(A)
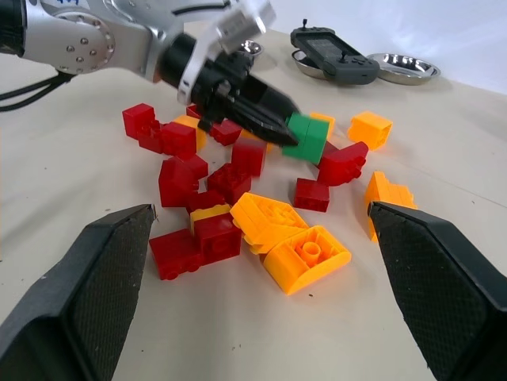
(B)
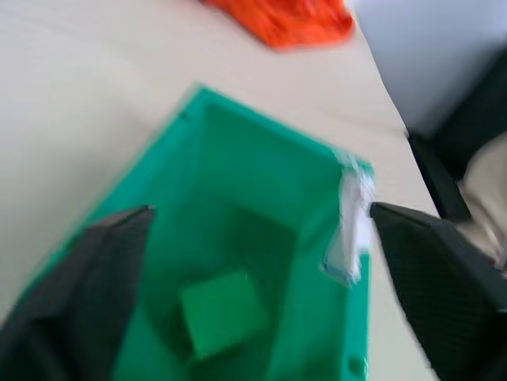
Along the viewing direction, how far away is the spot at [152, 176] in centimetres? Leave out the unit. 15
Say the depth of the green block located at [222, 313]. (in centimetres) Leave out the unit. 16
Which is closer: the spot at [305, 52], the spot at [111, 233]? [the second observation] spot at [111, 233]
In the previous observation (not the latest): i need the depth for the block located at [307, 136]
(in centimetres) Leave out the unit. 29
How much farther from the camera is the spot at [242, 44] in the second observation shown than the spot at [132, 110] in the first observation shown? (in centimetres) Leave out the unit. 10
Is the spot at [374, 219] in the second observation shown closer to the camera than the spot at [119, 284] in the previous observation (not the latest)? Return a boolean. false
